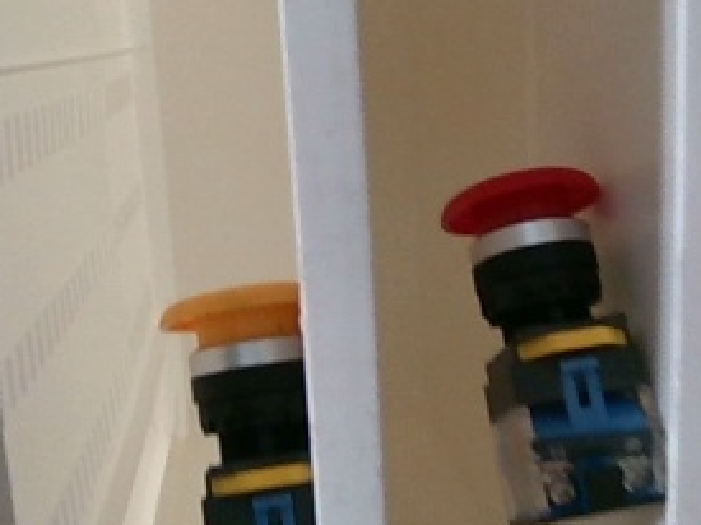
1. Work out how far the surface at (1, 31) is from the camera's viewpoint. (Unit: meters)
I'd say 0.213 m.
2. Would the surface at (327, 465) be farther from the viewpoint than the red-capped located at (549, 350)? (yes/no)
No.
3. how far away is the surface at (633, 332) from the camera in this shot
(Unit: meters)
Maybe 0.209 m.
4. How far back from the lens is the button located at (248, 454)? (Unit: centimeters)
21.6 cm.
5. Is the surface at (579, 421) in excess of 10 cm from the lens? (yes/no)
Yes.
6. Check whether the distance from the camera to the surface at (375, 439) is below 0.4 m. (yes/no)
Yes.
